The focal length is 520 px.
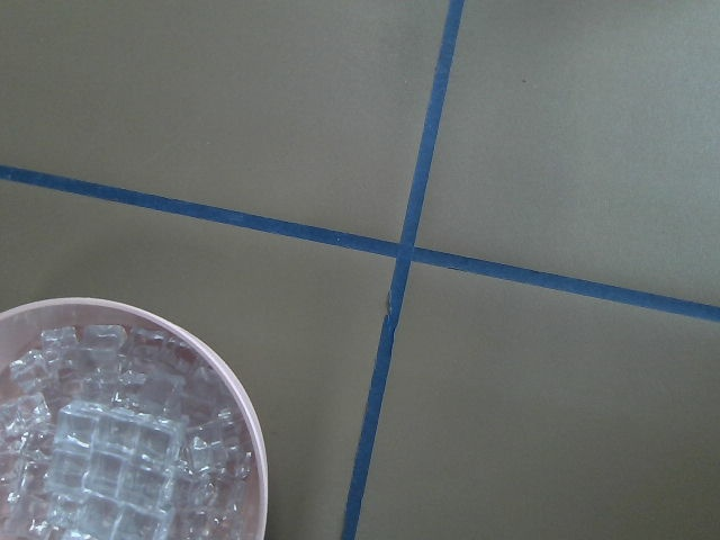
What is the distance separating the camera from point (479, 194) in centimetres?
36.2

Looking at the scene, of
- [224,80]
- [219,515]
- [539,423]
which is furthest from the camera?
[224,80]

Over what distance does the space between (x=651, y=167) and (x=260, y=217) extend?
0.899 ft

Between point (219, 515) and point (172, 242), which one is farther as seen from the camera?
point (172, 242)

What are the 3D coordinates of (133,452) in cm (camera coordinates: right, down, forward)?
(-13.2, 10.7, 30.1)

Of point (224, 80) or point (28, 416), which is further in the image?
point (224, 80)

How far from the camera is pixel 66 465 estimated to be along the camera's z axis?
30.2 cm

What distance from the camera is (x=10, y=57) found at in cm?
38.0

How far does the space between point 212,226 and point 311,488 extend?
0.634 ft

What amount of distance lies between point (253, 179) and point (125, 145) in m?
0.096

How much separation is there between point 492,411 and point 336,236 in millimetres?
159

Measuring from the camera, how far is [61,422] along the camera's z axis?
30.2cm

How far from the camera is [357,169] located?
366 mm

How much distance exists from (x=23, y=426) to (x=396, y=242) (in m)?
0.259

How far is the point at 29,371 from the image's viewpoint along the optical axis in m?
0.311

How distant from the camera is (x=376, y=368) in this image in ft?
1.170

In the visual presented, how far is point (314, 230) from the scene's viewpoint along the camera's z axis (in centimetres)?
36.4

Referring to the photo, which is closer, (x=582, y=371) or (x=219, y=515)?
(x=219, y=515)

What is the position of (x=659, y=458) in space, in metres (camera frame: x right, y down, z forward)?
(0.199, 0.127, 0.347)

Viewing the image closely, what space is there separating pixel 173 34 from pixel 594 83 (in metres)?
0.302

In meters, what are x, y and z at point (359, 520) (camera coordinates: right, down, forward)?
(-0.001, 0.170, 0.351)

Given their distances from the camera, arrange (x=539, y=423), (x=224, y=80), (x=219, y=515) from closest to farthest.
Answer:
(x=219, y=515)
(x=539, y=423)
(x=224, y=80)

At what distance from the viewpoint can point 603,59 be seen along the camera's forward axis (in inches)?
14.36
